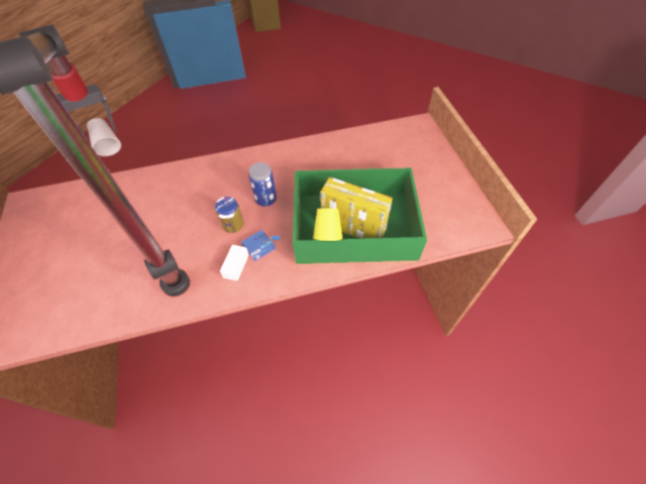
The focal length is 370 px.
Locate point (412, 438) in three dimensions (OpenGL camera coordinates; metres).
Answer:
(0.413, -0.907, -1.721)

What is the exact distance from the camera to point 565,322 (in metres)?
2.02

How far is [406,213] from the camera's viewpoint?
1.31m

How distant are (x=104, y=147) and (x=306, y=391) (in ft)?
4.51

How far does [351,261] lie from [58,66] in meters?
0.93

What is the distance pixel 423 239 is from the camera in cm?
110.4

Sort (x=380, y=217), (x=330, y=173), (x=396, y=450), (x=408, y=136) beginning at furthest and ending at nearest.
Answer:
(x=396, y=450)
(x=408, y=136)
(x=330, y=173)
(x=380, y=217)

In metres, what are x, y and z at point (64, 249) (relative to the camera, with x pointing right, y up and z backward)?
(-0.868, -0.025, -1.248)

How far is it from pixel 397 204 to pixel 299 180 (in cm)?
35.8

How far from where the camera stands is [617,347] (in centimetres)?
194.2

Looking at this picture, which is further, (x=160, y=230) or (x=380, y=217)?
(x=160, y=230)

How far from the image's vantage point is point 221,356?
194.7 cm

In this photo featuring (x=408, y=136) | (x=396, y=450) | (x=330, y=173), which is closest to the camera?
(x=330, y=173)

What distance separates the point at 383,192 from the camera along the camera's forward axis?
1.36 m

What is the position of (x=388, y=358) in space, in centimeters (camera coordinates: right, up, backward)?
(33.7, -60.3, -192.8)

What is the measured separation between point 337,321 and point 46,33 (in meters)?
1.66

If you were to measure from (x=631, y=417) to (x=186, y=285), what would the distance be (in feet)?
6.85

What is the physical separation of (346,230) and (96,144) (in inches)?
32.74

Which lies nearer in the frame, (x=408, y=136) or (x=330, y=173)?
(x=330, y=173)

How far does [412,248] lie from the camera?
3.741 feet

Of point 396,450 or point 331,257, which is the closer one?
point 331,257

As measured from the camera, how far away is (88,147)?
696mm

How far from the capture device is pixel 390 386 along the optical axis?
185.0 centimetres
